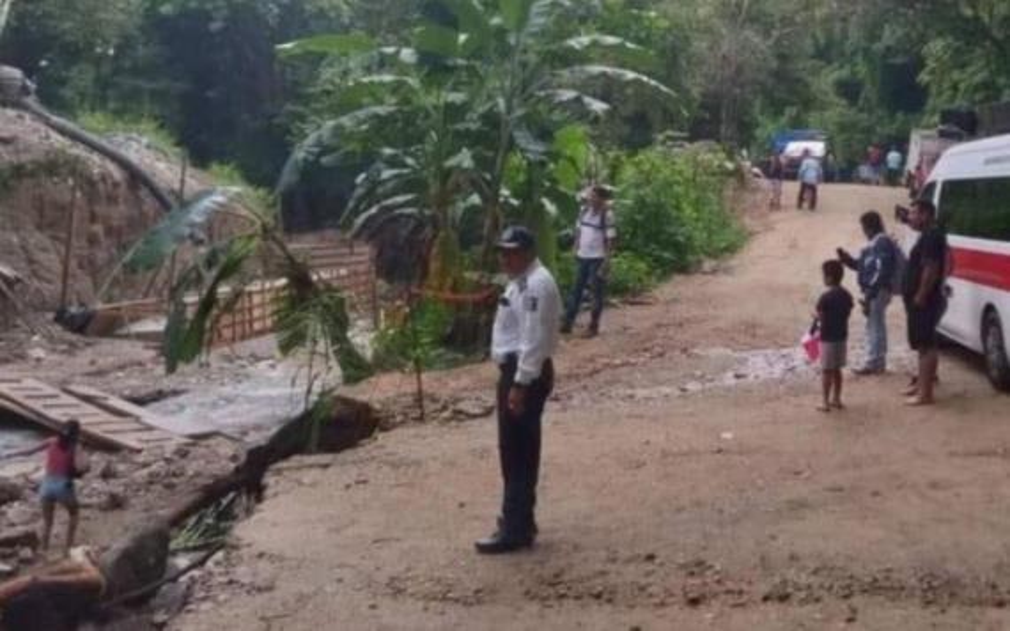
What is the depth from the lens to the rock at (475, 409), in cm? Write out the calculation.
Edge pixels: (451, 408), (494, 408)
Physical size across the view ≈ 36.0 cm
Apparent size = 494 - 451 = 43 px
Focal length ≈ 1430 px
Distance from the camera = focal length * physical size / apparent size = 1430 * 36.0 / 43 = 1197.2 cm
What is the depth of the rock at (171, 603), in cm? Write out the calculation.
Edge pixels: (180, 580), (158, 625)
Physical size across the view ≈ 25.7 cm
Apparent size = sqrt((180 - 158)^2 + (625 - 580)^2) = 50 px
Distance from the camera = focal length * physical size / apparent size = 1430 * 25.7 / 50 = 735.0 cm
